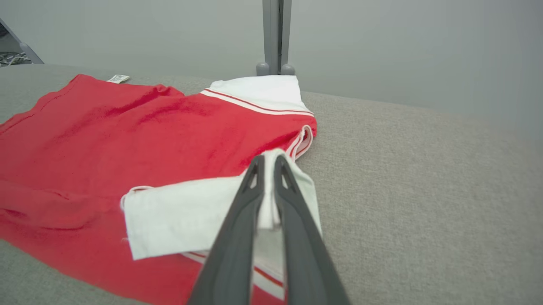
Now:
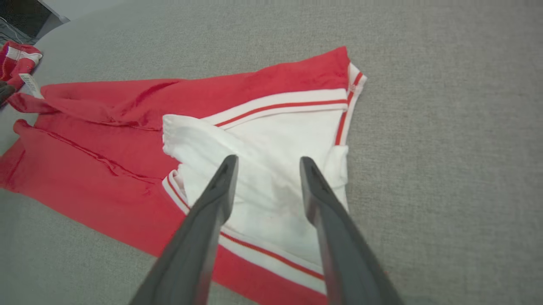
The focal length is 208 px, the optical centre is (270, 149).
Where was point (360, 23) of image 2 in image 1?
[333, 188]
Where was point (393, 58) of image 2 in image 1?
[363, 243]
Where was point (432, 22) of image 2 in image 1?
[398, 203]
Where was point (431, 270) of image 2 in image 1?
out of view
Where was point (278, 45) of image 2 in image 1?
hidden
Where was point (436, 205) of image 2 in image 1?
out of view
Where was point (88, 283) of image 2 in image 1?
out of view
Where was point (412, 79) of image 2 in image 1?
[381, 274]
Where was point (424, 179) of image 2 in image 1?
out of view
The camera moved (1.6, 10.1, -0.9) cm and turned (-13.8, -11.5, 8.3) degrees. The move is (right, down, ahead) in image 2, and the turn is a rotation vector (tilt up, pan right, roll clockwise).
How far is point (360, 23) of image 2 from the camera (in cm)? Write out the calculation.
Same point in image 1: (333, 188)
Lens distortion: small
Without the rotation = (333, 188) rotated by (13.8, 11.5, -8.3) degrees = (383, 125)
Parallax in y = 125 - 23 = 102 px
Pixels from centre = 125 - 149 = -24 px
Depth = (focal length × move down - pixels from centre × move ahead) / parallax = (208 × 10.1 - (-24) × (-0.9)) / 102 = (2100.8 - 21.6) / 102 = 2079.2 / 102 = 20.4 cm
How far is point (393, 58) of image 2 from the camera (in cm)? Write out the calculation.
Same point in image 1: (363, 243)
Lens distortion: small
Without the rotation = (363, 243) rotated by (13.8, 11.5, -8.3) degrees = (420, 178)
Parallax in y = 178 - 58 = 120 px
Pixels from centre = 178 - 149 = 29 px
Depth = (focal length × move down - pixels from centre × move ahead) / parallax = (208 × 10.1 - 29 × (-0.9)) / 120 = (2100.8 - (-26.1)) / 120 = 2126.9 / 120 = 17.7 cm
